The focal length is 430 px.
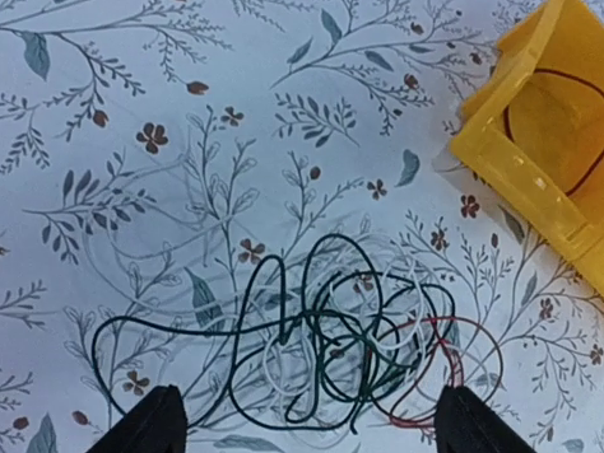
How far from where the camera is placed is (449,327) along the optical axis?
24.3cm

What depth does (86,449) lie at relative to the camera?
0.171 m

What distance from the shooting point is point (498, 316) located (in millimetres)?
256

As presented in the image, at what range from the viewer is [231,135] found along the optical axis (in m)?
0.230

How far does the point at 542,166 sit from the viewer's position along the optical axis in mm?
299

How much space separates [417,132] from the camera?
0.883ft

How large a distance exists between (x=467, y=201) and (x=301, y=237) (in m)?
0.117

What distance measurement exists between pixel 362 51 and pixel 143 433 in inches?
10.34

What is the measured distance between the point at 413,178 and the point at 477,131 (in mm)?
49

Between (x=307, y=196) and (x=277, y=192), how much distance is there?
1.7cm

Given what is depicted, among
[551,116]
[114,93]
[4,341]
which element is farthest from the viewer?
[551,116]

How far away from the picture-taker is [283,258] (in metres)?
0.223

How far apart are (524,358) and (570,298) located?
0.067m

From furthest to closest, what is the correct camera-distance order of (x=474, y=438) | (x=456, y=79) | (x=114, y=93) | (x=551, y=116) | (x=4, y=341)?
1. (x=551, y=116)
2. (x=456, y=79)
3. (x=114, y=93)
4. (x=4, y=341)
5. (x=474, y=438)

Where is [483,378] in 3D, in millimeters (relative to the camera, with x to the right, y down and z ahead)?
(111, 96, 242)

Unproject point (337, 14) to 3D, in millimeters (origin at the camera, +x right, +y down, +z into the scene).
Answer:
(24, -146, 274)

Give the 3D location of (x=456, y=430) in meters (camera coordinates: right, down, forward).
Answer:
(0.033, 0.045, 0.083)

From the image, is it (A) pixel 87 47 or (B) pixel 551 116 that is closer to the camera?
(A) pixel 87 47

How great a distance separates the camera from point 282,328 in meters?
0.214

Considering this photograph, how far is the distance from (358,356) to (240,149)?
128 mm

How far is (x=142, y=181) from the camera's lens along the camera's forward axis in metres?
0.209

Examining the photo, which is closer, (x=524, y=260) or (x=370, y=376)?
(x=370, y=376)

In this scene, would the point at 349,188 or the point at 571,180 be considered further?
the point at 571,180
